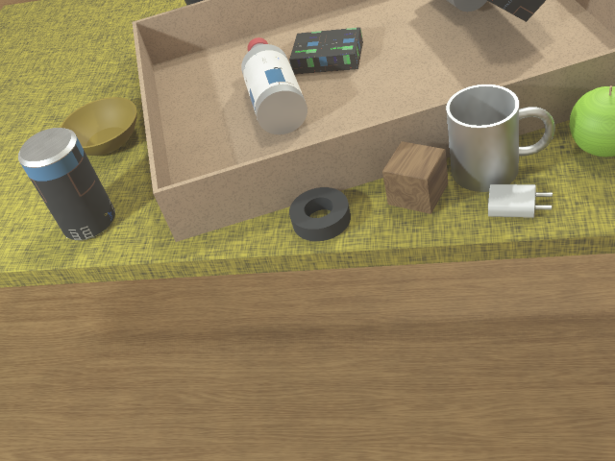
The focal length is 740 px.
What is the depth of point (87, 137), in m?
1.01
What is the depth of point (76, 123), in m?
1.01
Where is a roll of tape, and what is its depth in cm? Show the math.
Location: (323, 224)
Opposite edges: (291, 221), (348, 207)
Size in the image = sqrt((348 - 291)**2 + (221 - 207)**2) = 59 px
True size ~ 6.3 cm
Distance = focal length * true size / size in the image = 740 * 6.3 / 59 = 79.0 cm
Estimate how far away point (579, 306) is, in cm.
163.6
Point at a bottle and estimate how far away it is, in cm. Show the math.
Location: (273, 88)
Opposite edges: (249, 94), (294, 76)
Size in the image = sqrt((294 - 249)**2 + (94 - 76)**2) = 48 px
True size ~ 6.0 cm
Distance = focal length * true size / size in the image = 740 * 6.0 / 48 = 92.5 cm
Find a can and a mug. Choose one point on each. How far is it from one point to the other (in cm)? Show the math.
Can: pixel (67, 182), depth ~ 80.8 cm
Mug: pixel (492, 143), depth ~ 74.9 cm
Difference across the image ~ 45.0 cm
Depth difference = 80.8 - 74.9 = 5.9 cm
Straight-line distance = sqrt(difference across the image**2 + depth difference**2) = sqrt(45.0**2 + 5.9**2) = 45.4 cm
